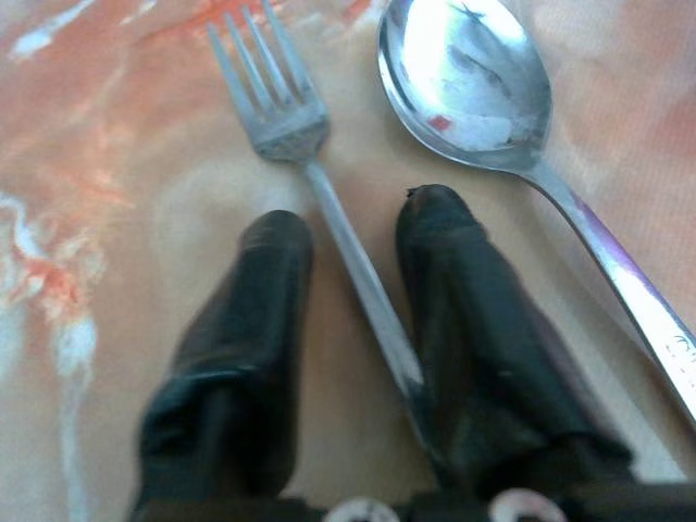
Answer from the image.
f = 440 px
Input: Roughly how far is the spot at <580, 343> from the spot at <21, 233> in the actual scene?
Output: About 144 millimetres
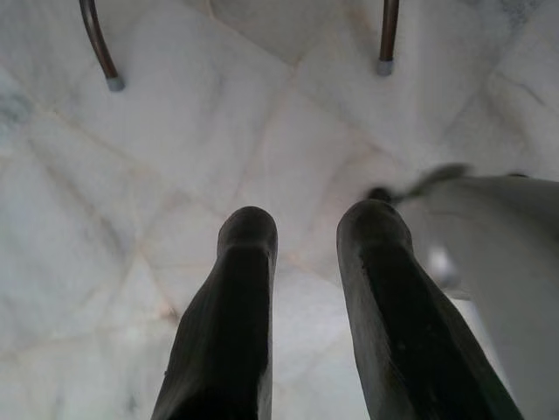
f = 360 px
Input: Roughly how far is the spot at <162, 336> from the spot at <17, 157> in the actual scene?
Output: About 407 millimetres
